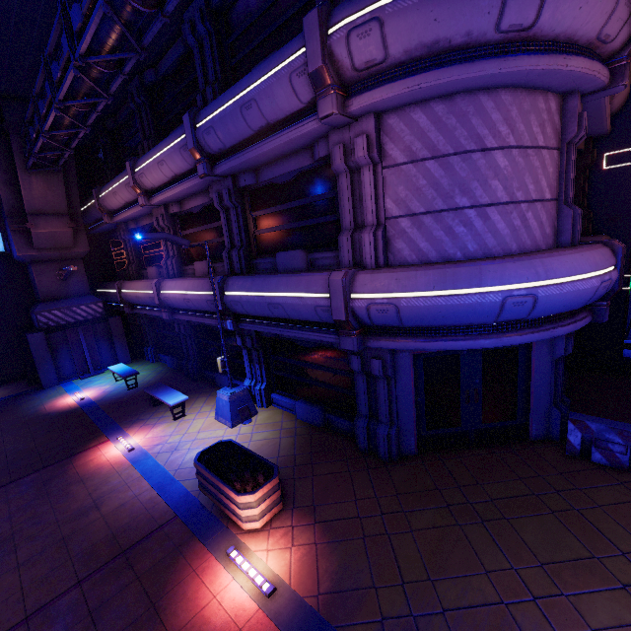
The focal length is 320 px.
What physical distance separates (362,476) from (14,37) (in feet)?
54.0

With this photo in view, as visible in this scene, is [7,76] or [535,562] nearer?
[535,562]

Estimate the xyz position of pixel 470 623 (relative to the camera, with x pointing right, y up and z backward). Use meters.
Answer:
(2.13, -4.23, -4.33)

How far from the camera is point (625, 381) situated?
10.2 meters

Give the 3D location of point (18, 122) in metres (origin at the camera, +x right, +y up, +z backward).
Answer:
(-12.43, 8.06, -13.19)

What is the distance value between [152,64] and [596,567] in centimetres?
1837

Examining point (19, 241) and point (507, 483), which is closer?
point (507, 483)

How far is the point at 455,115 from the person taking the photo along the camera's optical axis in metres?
5.82

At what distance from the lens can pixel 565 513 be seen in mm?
5816

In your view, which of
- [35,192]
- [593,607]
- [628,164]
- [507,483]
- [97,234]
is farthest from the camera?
[97,234]

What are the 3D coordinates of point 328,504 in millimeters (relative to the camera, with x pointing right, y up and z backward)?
(279, -3960, -6617)

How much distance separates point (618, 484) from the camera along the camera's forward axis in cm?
631

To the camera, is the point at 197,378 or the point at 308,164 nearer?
the point at 308,164

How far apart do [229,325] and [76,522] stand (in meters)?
5.82

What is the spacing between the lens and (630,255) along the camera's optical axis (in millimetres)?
10031

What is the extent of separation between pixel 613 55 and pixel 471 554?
374 inches

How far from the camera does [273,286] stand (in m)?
8.14

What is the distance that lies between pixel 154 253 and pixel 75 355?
6.84m

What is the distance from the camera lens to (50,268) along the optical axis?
16094 millimetres

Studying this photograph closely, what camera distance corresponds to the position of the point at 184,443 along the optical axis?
947 cm

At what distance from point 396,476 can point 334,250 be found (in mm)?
5492

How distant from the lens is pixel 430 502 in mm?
6387

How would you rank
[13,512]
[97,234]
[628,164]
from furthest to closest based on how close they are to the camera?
[97,234] > [628,164] > [13,512]
